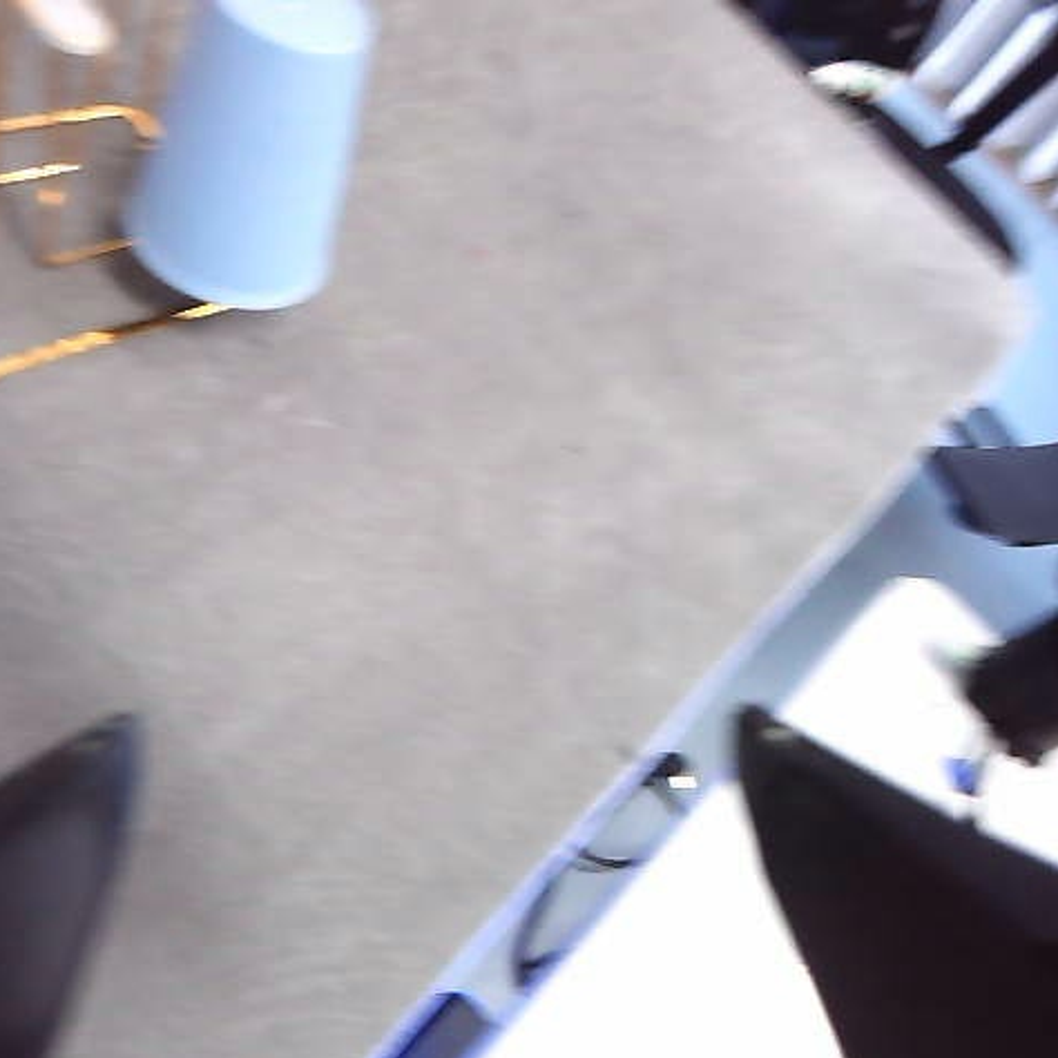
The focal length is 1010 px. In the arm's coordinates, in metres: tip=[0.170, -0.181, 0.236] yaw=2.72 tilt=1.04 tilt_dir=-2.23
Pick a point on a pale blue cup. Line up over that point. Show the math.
Pale blue cup: at (235, 206)
Spot straight below the gripper: (150, 1051)
Offset right in the image ~ -0.029 m (as if seen from straight overhead; perspective puts the point's pixel right of the landing spot)
Offset up in the image ~ 0.267 m
Image right, in the arm's axes = (cos(yaw), sin(yaw)) = (cos(2.72), sin(2.72)) = (-0.912, 0.409)
Image up, in the arm's axes = (-sin(yaw), cos(yaw)) = (-0.409, -0.912)
Move = offset right * image right + offset up * image up = -0.029 * (-0.912, 0.409) + 0.267 * (-0.409, -0.912) = (-0.083, -0.255) m
Goal = tip + move = (0.170, -0.181) + (-0.083, -0.255) = (0.087, -0.436) m
Distance to move = sqrt((-0.083)**2 + (-0.255)**2) = 0.268 m
Already lined up (within 0.02 m)? 0.268 >= 0.02, so no
